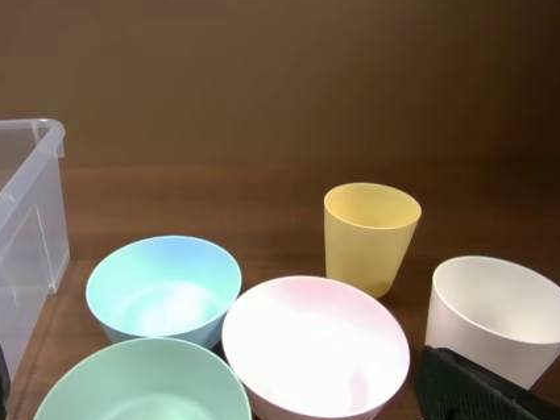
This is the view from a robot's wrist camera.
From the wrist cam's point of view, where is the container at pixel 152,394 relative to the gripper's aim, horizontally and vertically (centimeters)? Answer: left by 4.9 cm; down by 16.3 cm
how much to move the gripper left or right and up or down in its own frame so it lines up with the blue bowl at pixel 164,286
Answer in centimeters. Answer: left by 5.5 cm; down by 15.6 cm
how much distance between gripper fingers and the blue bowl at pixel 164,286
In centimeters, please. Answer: roughly 30.2 cm
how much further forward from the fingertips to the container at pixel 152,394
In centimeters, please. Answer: roughly 13.7 cm
